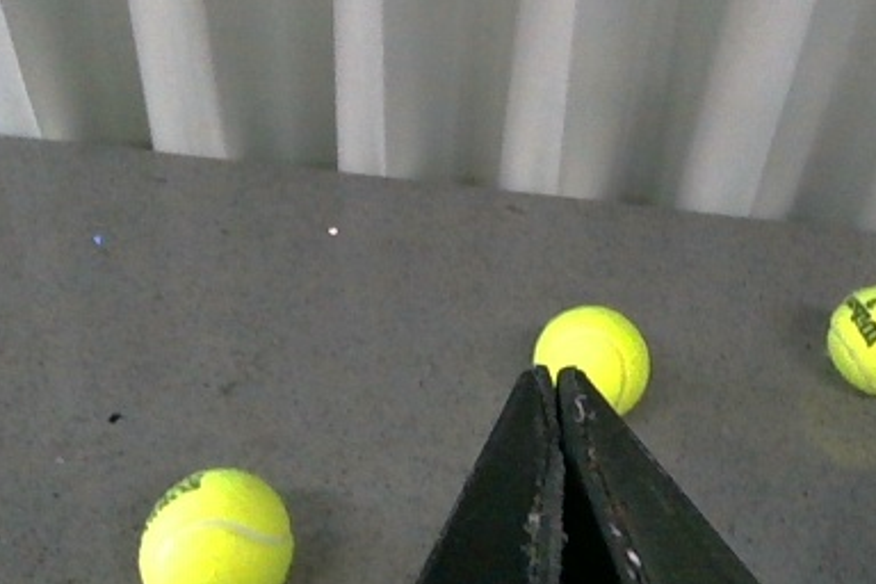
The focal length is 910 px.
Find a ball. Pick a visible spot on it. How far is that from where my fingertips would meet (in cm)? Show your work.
Where the fingertips would meet: pixel (535, 406), depth ≈ 10.2 cm
Ball: pixel (215, 555), depth ≈ 39.1 cm
Ahead = object depth − fingertip depth = 39.1 − 10.2 = 28.9 cm
Right of the fingertips ≈ -11.2 cm
Down from the fingertips ≈ 12.6 cm
Straight-line distance = √(ahead² + right² + down²) = √(28.9² + (-11.2)² + 12.6²) = 33.5 cm
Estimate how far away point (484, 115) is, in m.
0.733
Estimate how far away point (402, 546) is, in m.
0.463
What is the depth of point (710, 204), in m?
0.744
